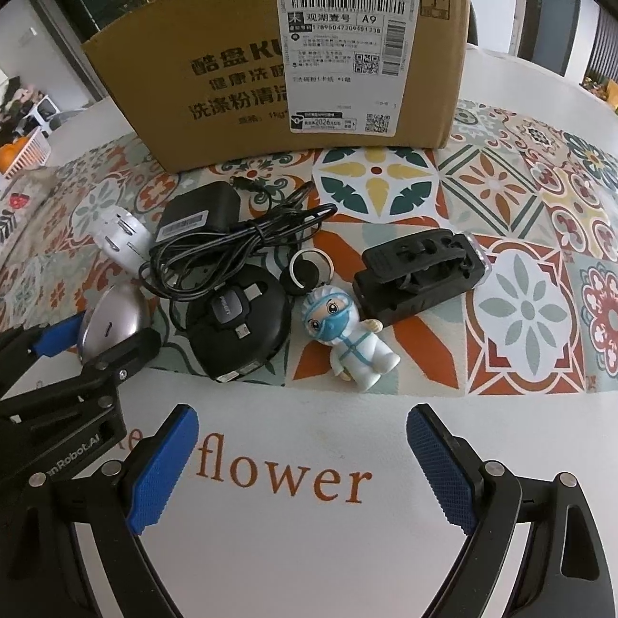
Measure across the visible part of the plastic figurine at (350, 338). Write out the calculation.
Real size ≈ 4.9 cm
Opposite edges: (317, 288), (378, 379)
Size in the image = √((378 - 317)² + (379 - 288)²) = 110 px
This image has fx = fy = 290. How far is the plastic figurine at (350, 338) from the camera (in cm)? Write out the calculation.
Depth = focal length · real size / size in the image = 290 · 4.9 / 110 = 12.9 cm
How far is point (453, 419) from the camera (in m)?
0.126
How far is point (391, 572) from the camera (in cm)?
10.6
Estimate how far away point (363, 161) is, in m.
0.186
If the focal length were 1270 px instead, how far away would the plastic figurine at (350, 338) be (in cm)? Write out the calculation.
Depth = focal length · real size / size in the image = 1270 · 4.9 / 110 = 56.6 cm
